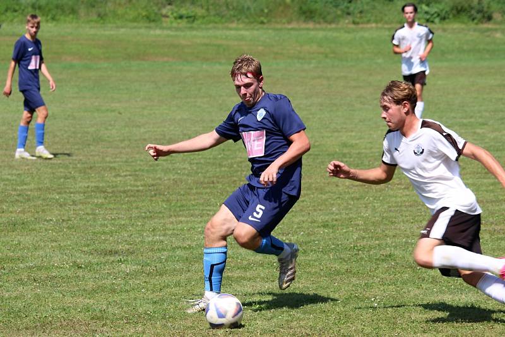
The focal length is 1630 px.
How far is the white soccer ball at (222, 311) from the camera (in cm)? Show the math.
Edge pixels: (205, 311), (243, 311)
True span: about 28.5 cm
Span in the image = 243 - 205 = 38 px
Distance = focal length * true span / span in the image = 1630 * 28.5 / 38 = 1222.5 cm
